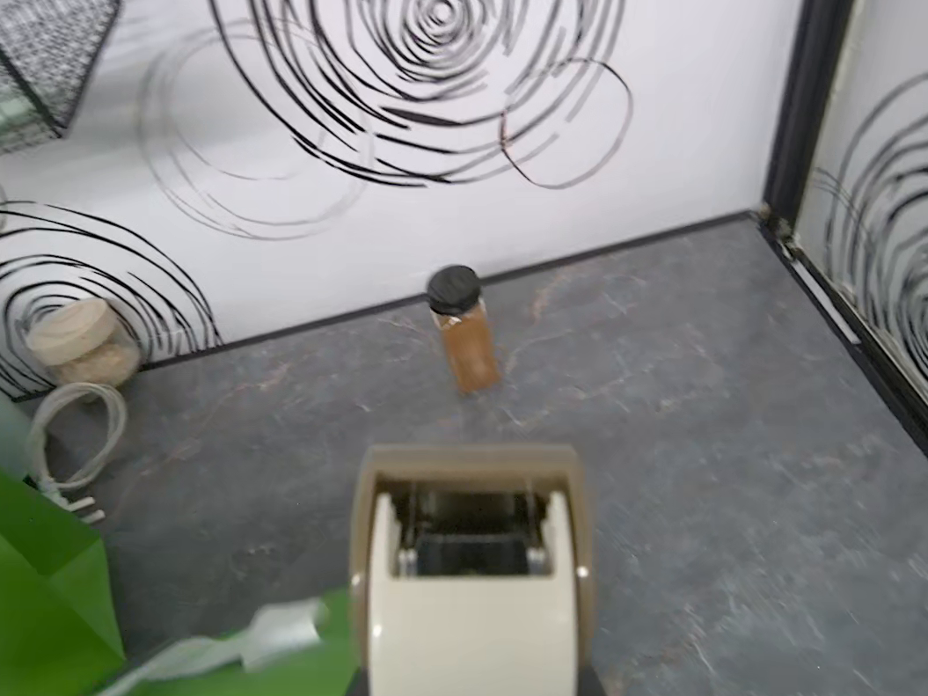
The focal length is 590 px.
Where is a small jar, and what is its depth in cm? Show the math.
Pixel: (454, 289)
Opposite edges: (445, 267), (485, 387)
Apparent size = √((485 - 445)² + (387 - 267)²) = 126 px
Actual size ≈ 10.8 cm
Distance = focal length × actual size / apparent size = 590 × 10.8 / 126 = 50.6 cm
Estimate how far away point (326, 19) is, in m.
0.47
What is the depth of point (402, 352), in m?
0.58
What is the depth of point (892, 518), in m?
0.39
